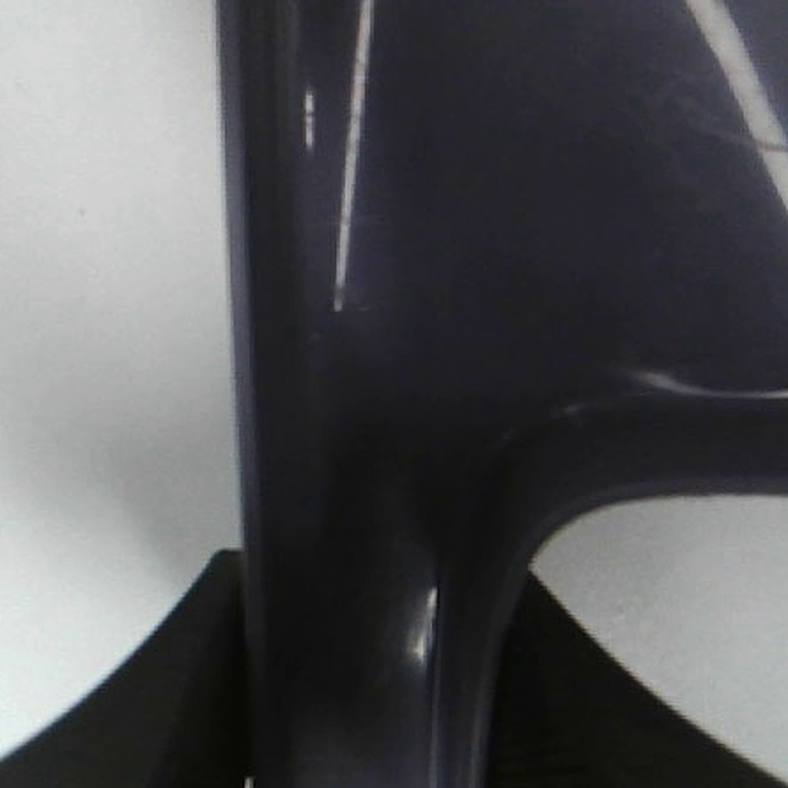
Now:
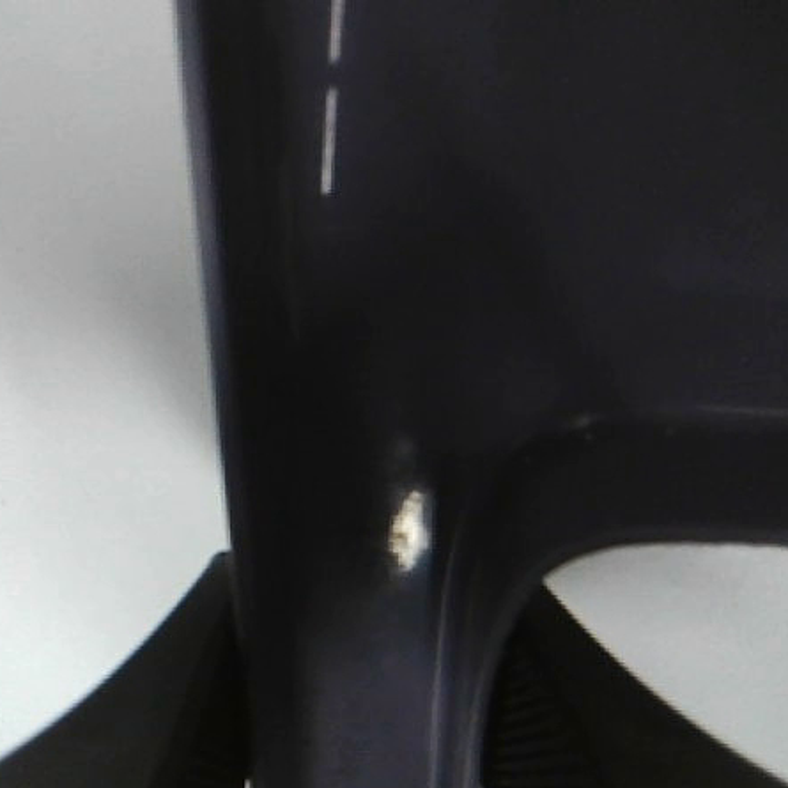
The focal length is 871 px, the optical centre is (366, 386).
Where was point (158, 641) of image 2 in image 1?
on the gripper
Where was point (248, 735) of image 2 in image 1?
on the gripper
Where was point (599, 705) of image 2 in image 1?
on the gripper
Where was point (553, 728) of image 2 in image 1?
on the gripper
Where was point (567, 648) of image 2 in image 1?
on the gripper
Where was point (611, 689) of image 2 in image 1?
on the gripper
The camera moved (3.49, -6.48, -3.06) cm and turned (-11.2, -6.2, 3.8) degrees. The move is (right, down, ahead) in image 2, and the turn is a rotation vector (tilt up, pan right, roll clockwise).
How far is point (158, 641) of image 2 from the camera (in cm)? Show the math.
Match in image 1: it moves with the camera, so can't triangulate
Depth: about 9.1 cm
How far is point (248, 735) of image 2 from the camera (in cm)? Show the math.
Match in image 1: it moves with the camera, so can't triangulate
Depth: about 11.2 cm
